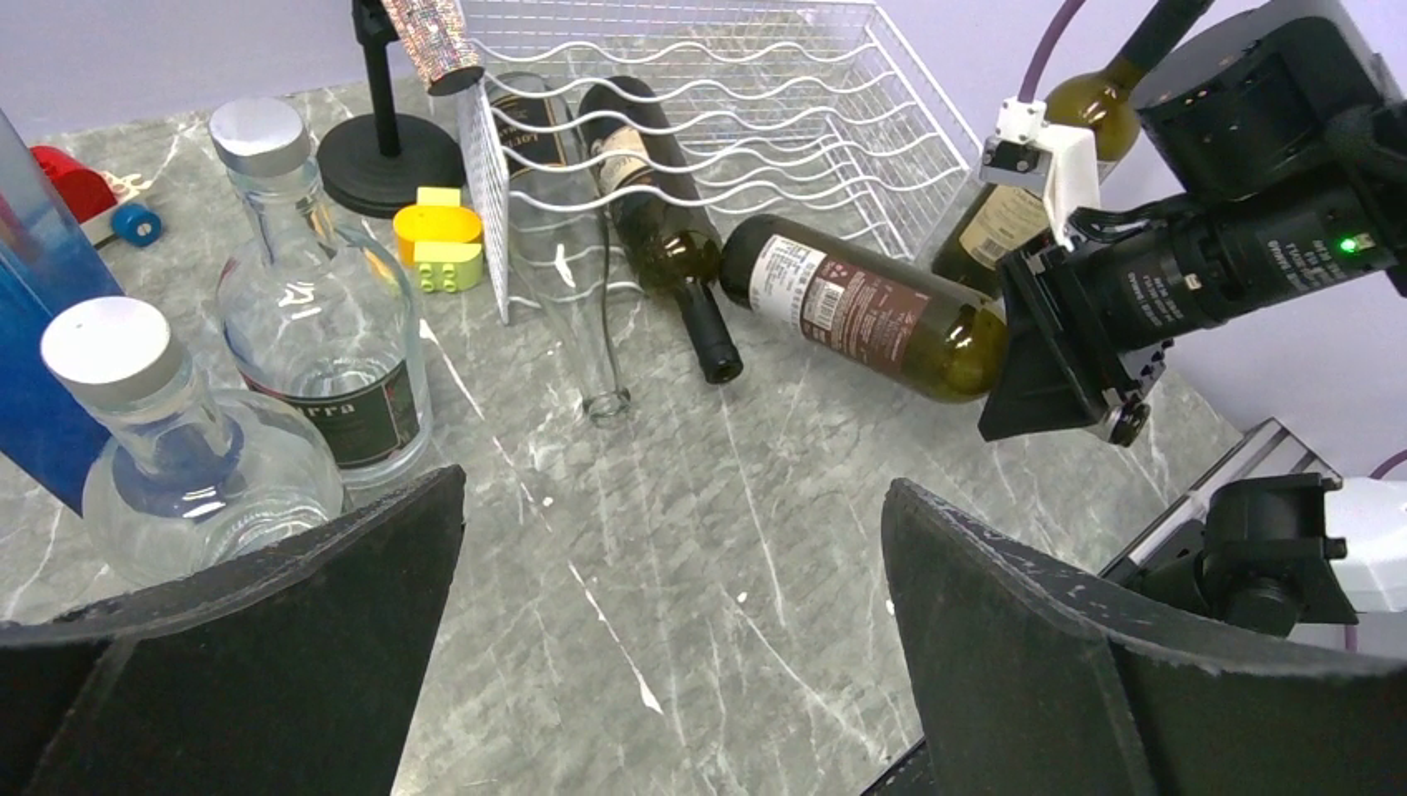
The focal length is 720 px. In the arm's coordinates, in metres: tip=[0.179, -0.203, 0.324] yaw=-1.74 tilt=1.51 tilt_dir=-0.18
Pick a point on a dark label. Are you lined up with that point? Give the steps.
Dark label: pixel (369, 423)
Where the gripper would land, going straight down: (550, 747)
Error right in the picture ≈ -0.124 m
Error up in the picture ≈ 0.143 m
Picture right, in the arm's axes = (cos(yaw), sin(yaw)) = (cos(-1.74), sin(-1.74)) = (-0.168, -0.986)
Picture up, in the arm's axes = (-sin(yaw), cos(yaw)) = (0.986, -0.168)
Move = error right × picture right + error up × picture up = -0.124 × (-0.168, -0.986) + 0.143 × (0.986, -0.168) = (0.162, 0.098) m
Target = tip + move = (0.179, -0.203) + (0.162, 0.098) = (0.341, -0.105) m
Distance to move = √(0.162² + 0.098²) = 0.189 m
Lined up (within 0.02 m)? 0.189 ≥ 0.02, so no
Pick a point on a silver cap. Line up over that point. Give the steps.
Silver cap: pixel (261, 140)
Where the gripper would land, going straight down: (550, 747)
Error right in the picture ≈ -0.152 m
Error up in the picture ≈ 0.167 m
Picture right, in the arm's axes = (cos(yaw), sin(yaw)) = (cos(-1.74), sin(-1.74)) = (-0.168, -0.986)
Picture up, in the arm's axes = (-sin(yaw), cos(yaw)) = (0.986, -0.168)
Move = error right × picture right + error up × picture up = -0.152 × (-0.168, -0.986) + 0.167 × (0.986, -0.168) = (0.190, 0.122) m
Target = tip + move = (0.179, -0.203) + (0.190, 0.122) = (0.369, -0.081) m
Distance to move = √(0.190² + 0.122²) = 0.226 m
Lined up before the move (within 0.02 m)? 0.226 ≥ 0.02, so no
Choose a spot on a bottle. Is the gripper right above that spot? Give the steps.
Bottle: pixel (213, 476)
Where the gripper would land, going straight down: (550, 747)
Error right in the picture ≈ -0.153 m
Error up in the picture ≈ 0.063 m
Picture right, in the arm's axes = (cos(yaw), sin(yaw)) = (cos(-1.74), sin(-1.74)) = (-0.168, -0.986)
Picture up, in the arm's axes = (-sin(yaw), cos(yaw)) = (0.986, -0.168)
Move = error right × picture right + error up × picture up = -0.153 × (-0.168, -0.986) + 0.063 × (0.986, -0.168) = (0.088, 0.140) m
Target = tip + move = (0.179, -0.203) + (0.088, 0.140) = (0.267, -0.063) m
Distance to move = √(0.088² + 0.140²) = 0.165 m
Lined up (within 0.02 m)? 0.165 ≥ 0.02, so no
